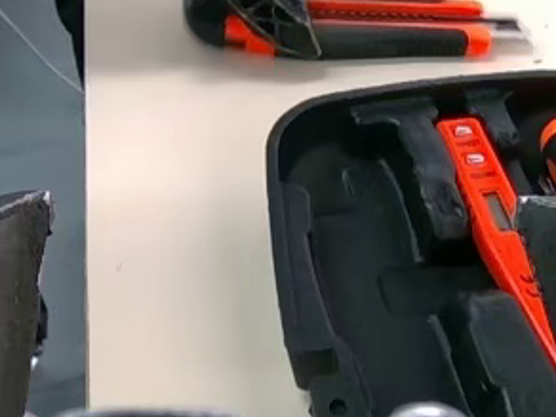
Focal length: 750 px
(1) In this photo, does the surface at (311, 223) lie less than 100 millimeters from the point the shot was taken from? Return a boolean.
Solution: false
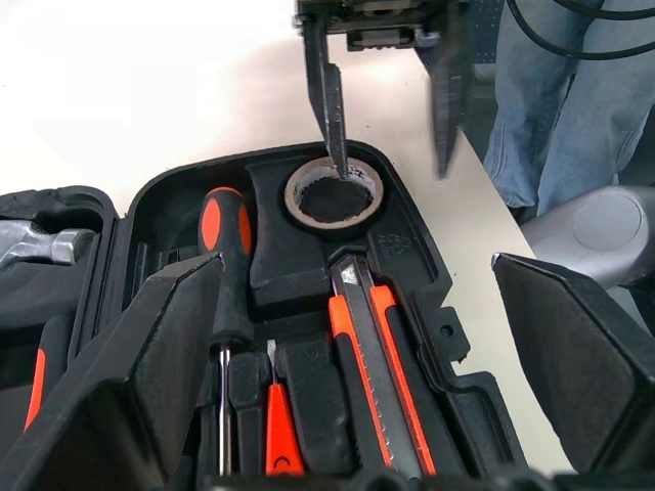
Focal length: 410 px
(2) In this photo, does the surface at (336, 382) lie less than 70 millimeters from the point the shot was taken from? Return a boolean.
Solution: false
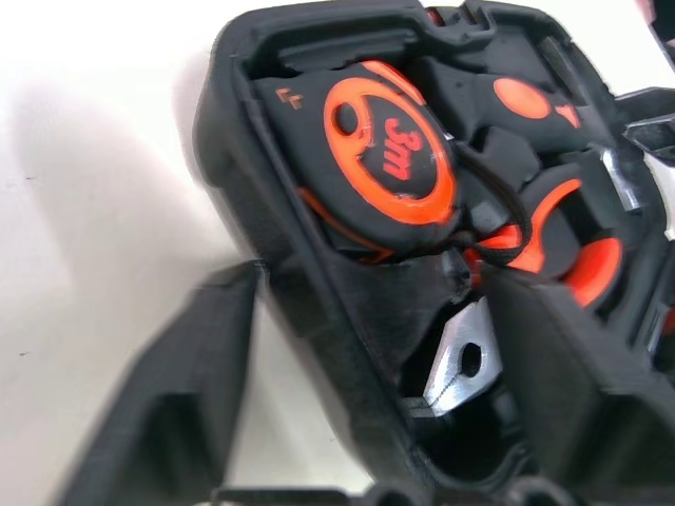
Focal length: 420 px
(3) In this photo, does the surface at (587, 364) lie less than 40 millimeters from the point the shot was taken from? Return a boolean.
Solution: false
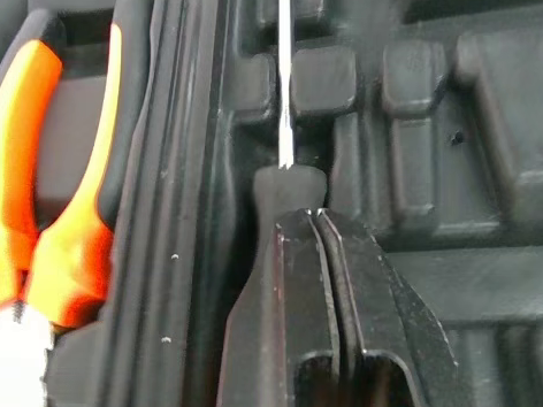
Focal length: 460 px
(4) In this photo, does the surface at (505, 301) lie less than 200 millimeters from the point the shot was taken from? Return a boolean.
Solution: true
